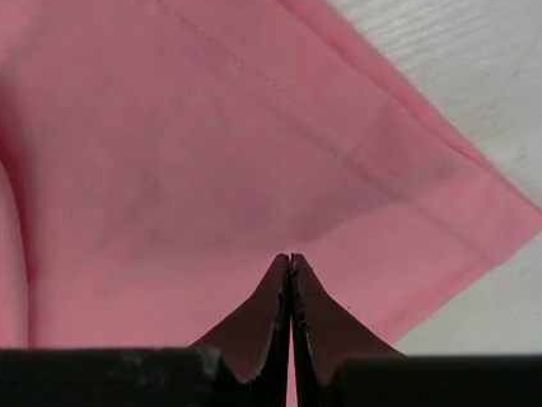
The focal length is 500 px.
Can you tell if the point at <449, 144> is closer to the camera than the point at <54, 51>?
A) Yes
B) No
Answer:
B
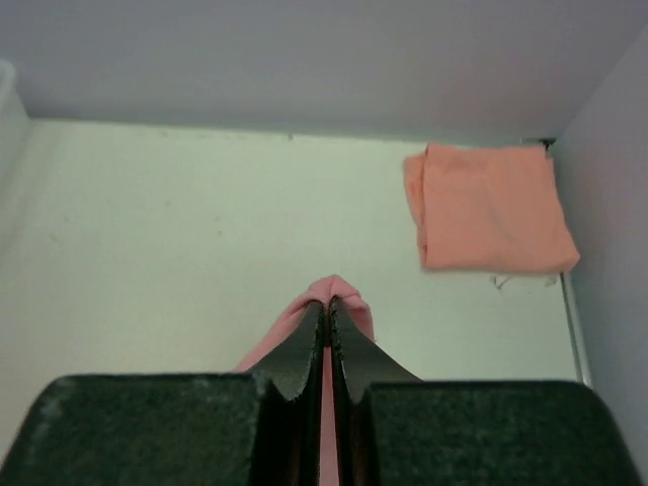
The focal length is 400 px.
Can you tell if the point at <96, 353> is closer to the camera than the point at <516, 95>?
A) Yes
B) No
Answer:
A
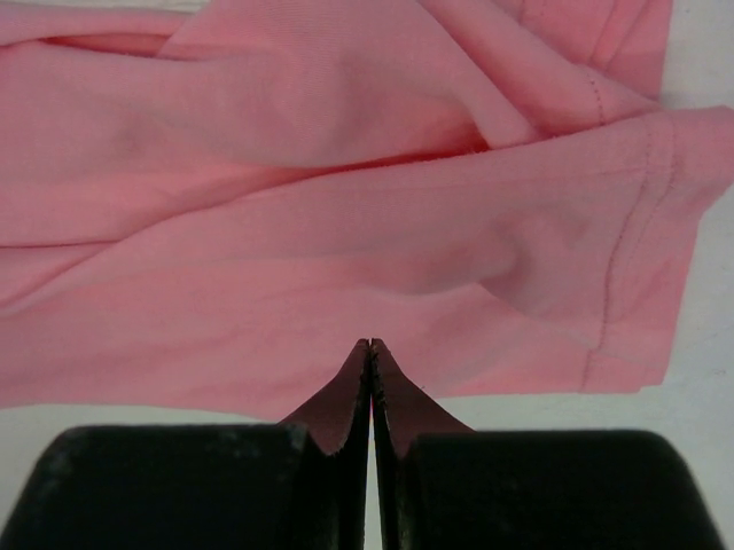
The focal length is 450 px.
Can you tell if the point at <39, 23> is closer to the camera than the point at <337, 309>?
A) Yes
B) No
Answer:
A
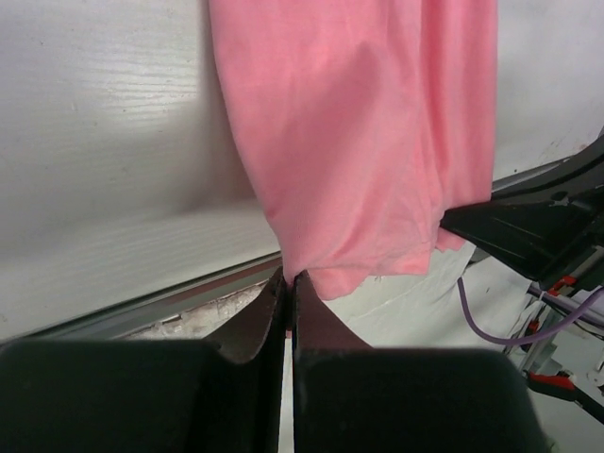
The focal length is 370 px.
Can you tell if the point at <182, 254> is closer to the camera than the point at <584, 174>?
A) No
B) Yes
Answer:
B
